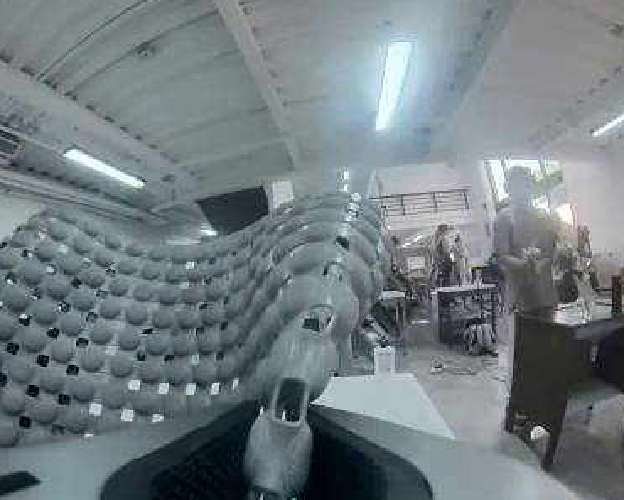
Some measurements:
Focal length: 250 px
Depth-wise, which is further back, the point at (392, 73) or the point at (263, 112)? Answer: The point at (263, 112)
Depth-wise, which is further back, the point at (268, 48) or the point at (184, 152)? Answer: The point at (184, 152)
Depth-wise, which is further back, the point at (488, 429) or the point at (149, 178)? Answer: The point at (149, 178)
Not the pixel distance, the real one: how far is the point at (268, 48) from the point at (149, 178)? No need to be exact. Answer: ~2.5 metres
